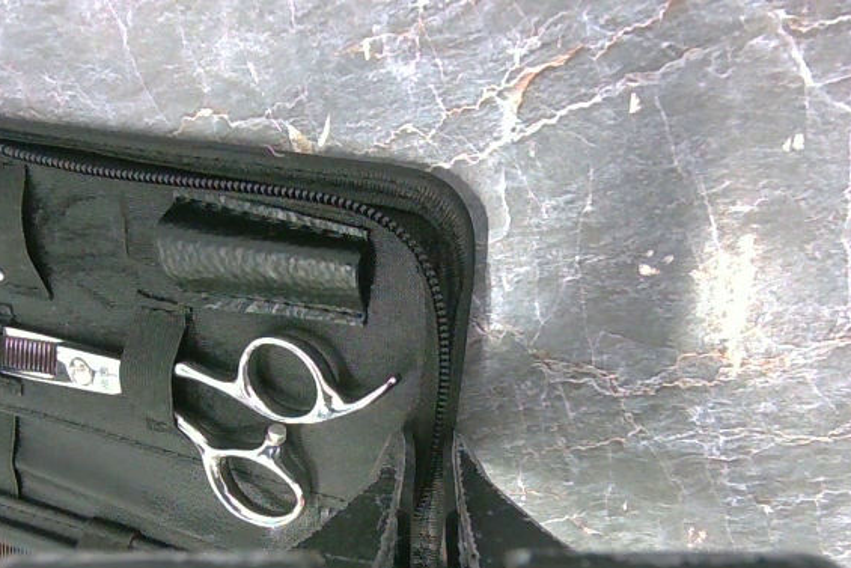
**Question:** The strapped scissors at x=29, y=354 is on the left or the right of the end effector?
**Answer:** left

**Question:** How far must the end effector move forward until its tips are level with the strapped scissors at x=29, y=354? Use cm.
**Answer:** 3.5

